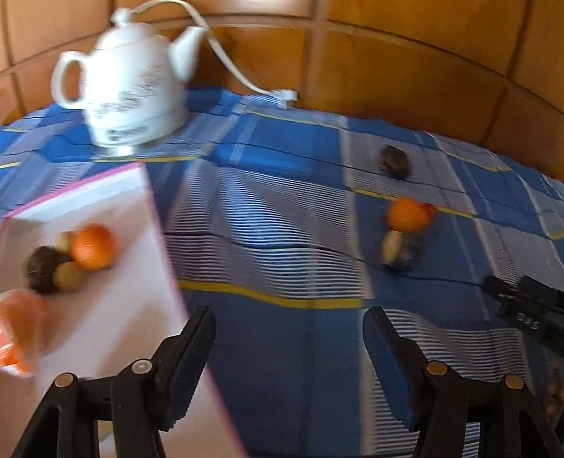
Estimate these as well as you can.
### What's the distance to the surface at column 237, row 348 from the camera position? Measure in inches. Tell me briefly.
Roughly 6.8 in.

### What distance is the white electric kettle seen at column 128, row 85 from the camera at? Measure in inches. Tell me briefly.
About 10.8 in from the camera.

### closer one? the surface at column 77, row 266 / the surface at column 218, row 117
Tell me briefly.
It's the surface at column 77, row 266.

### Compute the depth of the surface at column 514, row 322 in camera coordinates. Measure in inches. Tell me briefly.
That's 6.1 in.

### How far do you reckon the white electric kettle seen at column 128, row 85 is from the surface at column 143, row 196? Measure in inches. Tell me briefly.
Approximately 5.8 in.

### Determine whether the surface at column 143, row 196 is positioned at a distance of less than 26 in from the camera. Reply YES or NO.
YES

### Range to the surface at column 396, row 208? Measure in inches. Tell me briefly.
About 10.0 in.

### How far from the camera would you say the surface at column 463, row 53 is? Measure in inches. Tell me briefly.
The surface at column 463, row 53 sits about 13.9 in away.

